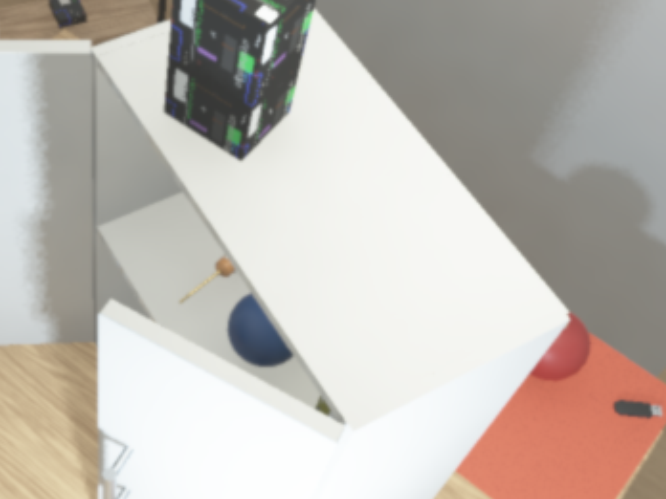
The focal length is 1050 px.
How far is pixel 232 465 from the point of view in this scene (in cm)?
74.0

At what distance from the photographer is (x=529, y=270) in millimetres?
745

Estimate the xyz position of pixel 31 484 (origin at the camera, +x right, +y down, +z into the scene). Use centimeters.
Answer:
(-31.1, 24.4, 105.0)

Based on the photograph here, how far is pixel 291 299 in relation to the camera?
0.696m

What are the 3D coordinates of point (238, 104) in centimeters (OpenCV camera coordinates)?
(-6.5, -9.7, 71.0)

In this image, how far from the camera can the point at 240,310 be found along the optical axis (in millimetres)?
879

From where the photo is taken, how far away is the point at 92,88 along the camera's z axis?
819mm

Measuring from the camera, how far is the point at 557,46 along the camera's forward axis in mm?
1439

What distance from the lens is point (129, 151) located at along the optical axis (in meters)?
0.903

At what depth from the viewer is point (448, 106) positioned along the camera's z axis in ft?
5.304

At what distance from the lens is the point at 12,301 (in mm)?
1056
